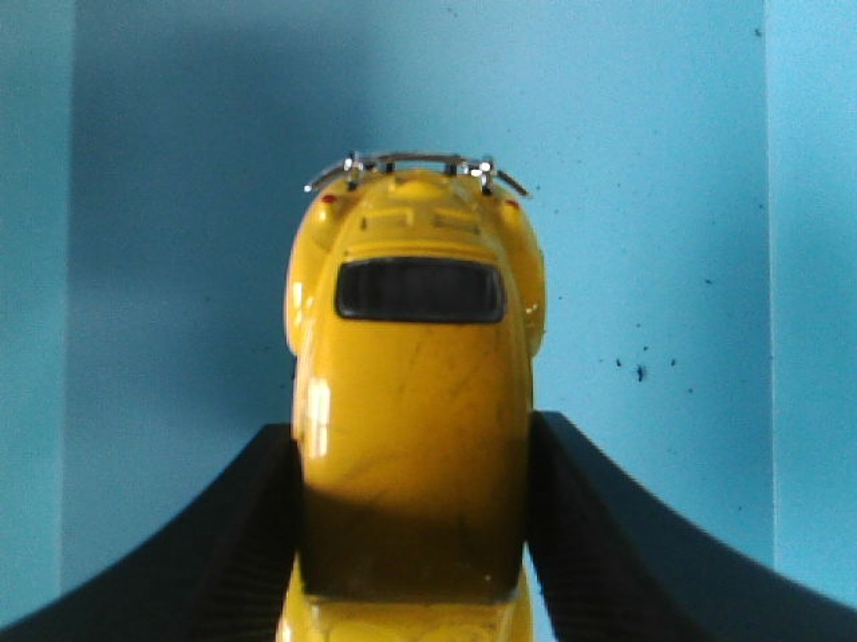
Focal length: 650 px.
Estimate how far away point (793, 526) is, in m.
0.21
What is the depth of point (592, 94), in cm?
21.0
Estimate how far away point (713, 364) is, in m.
0.21
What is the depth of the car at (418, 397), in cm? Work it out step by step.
Physical size: about 3.9 cm
Edges: (294, 396), (532, 399)
Size in the image = sqrt((532 - 294)^2 + (399 - 396)^2) = 238 px
Depth = focal length * physical size / size in the image = 650 * 3.9 / 238 = 10.7 cm
